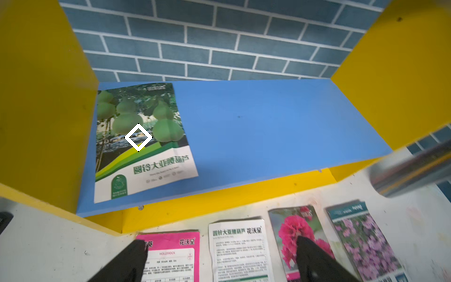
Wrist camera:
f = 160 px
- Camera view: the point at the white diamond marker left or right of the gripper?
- My answer: left.
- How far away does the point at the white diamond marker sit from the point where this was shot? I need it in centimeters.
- It's about 21 cm away.
